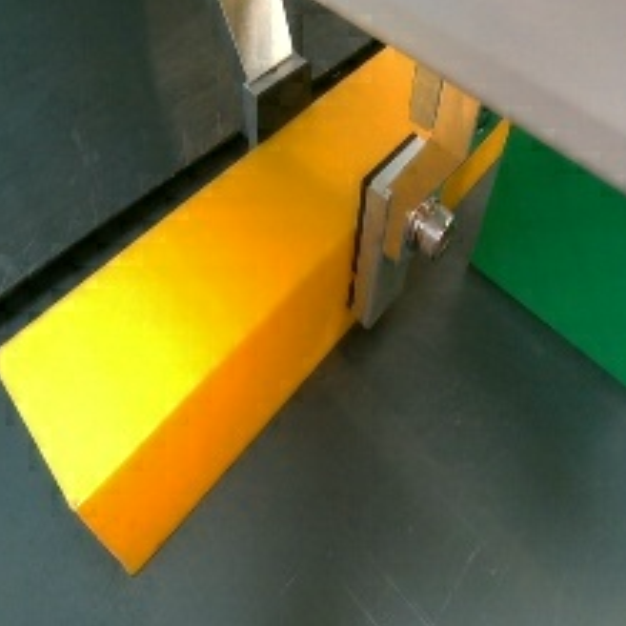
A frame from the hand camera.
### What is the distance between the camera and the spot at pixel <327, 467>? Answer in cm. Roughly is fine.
Approximately 12 centimeters.

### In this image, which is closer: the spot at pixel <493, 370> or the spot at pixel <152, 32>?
The spot at pixel <493, 370>, I think.

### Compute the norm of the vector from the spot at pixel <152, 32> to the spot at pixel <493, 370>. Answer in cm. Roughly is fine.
Looks like 15 centimeters.

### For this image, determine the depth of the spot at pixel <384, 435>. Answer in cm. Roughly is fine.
It's about 13 centimeters away.

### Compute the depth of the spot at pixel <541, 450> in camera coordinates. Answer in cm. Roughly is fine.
13 centimeters or so.

